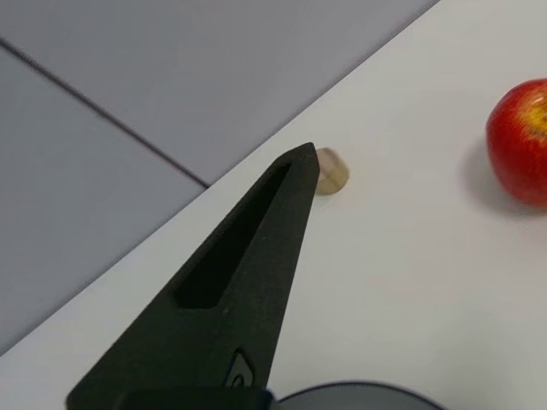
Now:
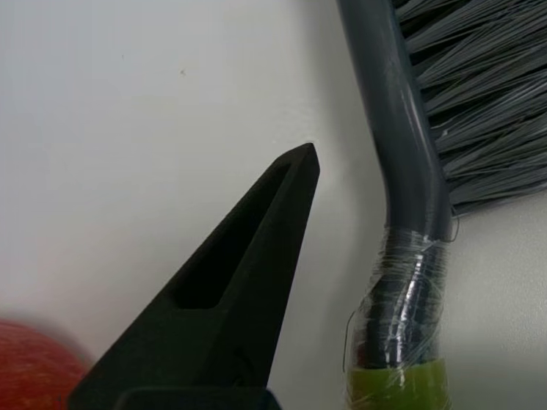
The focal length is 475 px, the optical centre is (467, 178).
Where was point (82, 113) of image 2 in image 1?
[539, 65]
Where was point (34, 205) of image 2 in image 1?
hidden
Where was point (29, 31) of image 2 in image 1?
[506, 40]
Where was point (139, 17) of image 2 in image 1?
out of view
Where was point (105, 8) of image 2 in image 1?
[537, 29]
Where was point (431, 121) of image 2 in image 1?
out of view
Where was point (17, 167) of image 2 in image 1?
hidden
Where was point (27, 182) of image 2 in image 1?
hidden
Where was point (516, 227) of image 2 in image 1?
out of view
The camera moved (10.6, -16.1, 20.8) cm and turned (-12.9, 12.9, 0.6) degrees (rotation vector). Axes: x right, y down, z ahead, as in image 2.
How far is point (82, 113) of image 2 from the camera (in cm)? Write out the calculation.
In image 1: (539, 65)
Lens distortion: small
Without the rotation = (539, 65) rotated by (12.9, -12.9, -0.6) degrees = (431, -56)
Parallax in x = 431 - 82 = 349 px
Pixels from centre = 431 - 467 = -36 px
Depth = (focal length * move right - pixels from centre * move ahead) / parallax = (475 * 10.6 - (-36) * 20.8) / 349 = (5035 - (-748.8)) / 349 = 5783.8 / 349 = 16.6 cm
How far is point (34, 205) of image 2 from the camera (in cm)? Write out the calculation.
In image 1: hidden, so can't triangulate
Estimated depth: about 15.4 cm
